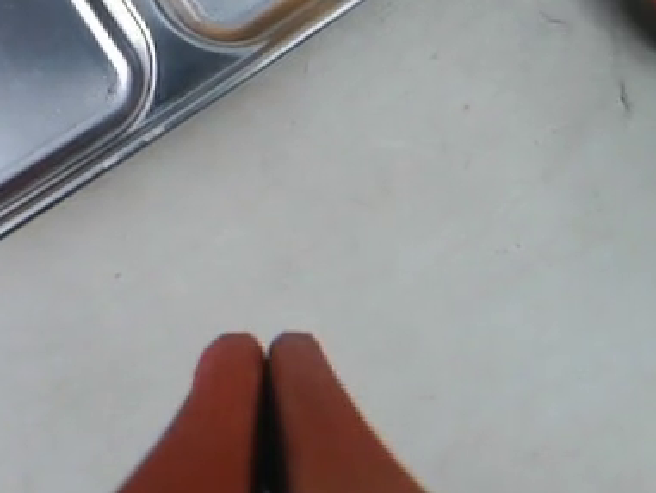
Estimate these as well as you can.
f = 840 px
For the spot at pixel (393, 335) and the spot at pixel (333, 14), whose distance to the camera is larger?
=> spot at pixel (393, 335)
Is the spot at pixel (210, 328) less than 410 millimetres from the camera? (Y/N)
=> Y
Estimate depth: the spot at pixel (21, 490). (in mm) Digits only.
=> 256
